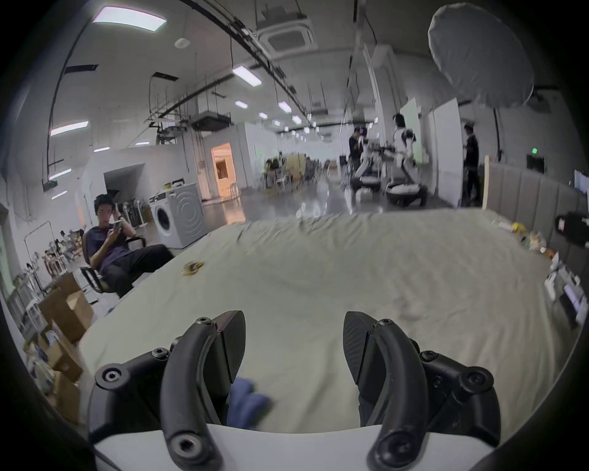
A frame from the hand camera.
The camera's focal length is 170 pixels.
Input: Estimate the camera's range to the spot at pixel (191, 304). In m, please. Roughly is fine. Digits only.
Output: 0.4
Input: is the camera less than 3.5 metres away from the spot at pixel (264, 190)
Output: No.
Input: Distance of the spot at pixel (174, 190) from the lens? In m, please. Roughly is fine. Digits only.
Output: 1.9
Input: For this image, determine the depth of the spot at pixel (221, 189). In m, please. Roughly is fine. Digits only.
Output: 6.9
Input: How much distance separates the camera from the spot at pixel (195, 111)? In m, please. Roughly is fine. Digits only.
Output: 5.3
